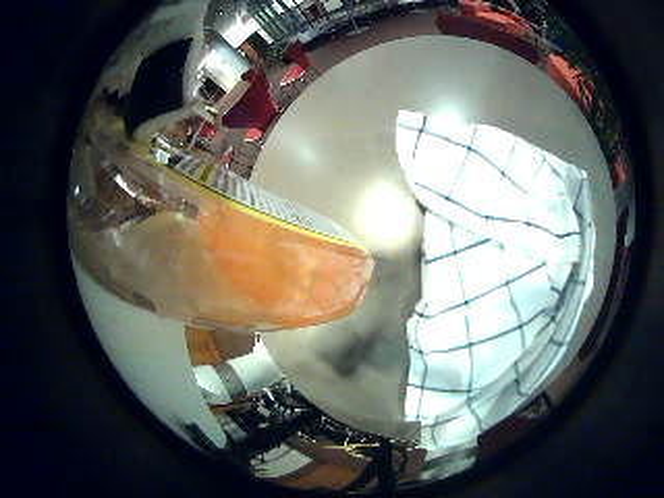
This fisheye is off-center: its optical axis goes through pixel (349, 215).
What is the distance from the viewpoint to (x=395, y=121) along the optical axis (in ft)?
0.763

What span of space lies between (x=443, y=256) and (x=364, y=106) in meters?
0.286

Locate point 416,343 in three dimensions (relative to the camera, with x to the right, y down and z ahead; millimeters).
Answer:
(65, 141, 123)

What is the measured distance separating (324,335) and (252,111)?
1.352m

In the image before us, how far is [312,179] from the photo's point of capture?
265 mm

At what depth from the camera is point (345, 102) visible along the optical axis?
0.296 m

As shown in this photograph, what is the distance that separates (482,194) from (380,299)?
165mm

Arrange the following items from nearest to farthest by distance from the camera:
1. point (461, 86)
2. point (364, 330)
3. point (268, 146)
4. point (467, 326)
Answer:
1. point (467, 326)
2. point (364, 330)
3. point (461, 86)
4. point (268, 146)

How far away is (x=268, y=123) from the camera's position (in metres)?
1.100

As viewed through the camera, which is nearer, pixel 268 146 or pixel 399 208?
pixel 399 208

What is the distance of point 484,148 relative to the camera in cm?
12.4

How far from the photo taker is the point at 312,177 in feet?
0.875

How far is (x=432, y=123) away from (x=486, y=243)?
148 millimetres

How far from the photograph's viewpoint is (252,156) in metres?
1.864

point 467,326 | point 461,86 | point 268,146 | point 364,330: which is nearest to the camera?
point 467,326

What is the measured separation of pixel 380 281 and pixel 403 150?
0.155 meters

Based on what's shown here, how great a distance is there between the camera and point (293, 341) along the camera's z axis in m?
0.195

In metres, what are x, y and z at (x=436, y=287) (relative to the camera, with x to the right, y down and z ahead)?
(0.083, 0.079, 0.135)

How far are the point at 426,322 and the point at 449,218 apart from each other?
0.356 ft

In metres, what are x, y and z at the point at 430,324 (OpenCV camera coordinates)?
(0.076, 0.115, 0.122)

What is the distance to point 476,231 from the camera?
0.139 meters
